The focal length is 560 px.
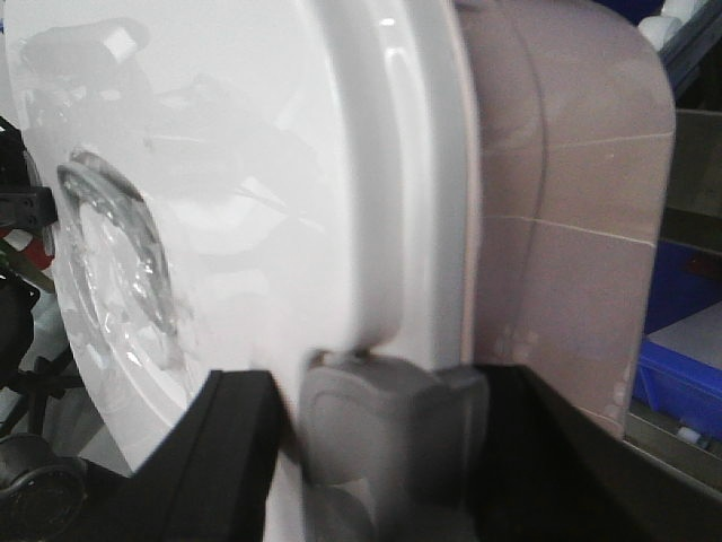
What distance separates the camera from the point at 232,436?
87mm

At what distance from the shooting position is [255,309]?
0.120 meters

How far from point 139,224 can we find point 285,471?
0.087 metres

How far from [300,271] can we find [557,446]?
5.1cm

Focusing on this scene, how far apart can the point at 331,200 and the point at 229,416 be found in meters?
0.039

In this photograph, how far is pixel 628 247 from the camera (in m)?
0.133

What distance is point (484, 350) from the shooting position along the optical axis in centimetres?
11.1

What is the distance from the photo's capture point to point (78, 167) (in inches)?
7.49

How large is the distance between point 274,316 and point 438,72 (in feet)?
0.186

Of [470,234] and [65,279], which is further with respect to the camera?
[65,279]

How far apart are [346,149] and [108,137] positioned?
106 mm

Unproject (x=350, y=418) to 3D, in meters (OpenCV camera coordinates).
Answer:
(-0.001, 0.026, 0.089)

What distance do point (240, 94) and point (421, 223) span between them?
4.4 cm

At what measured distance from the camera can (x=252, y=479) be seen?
8.1 centimetres

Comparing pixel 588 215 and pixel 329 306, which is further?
pixel 588 215

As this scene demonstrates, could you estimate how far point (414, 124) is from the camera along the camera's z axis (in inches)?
3.40

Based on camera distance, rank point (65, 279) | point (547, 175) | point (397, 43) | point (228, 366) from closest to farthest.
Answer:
point (397, 43) < point (547, 175) < point (228, 366) < point (65, 279)

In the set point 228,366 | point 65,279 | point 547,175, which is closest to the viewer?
point 547,175

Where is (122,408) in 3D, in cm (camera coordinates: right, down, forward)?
(-10.7, 7.0, 25.4)

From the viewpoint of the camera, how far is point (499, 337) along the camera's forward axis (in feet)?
0.376

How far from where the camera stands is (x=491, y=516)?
8.7 centimetres

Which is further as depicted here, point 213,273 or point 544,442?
point 213,273

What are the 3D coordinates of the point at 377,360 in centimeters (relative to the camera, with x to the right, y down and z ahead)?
(0.3, 1.8, 9.5)
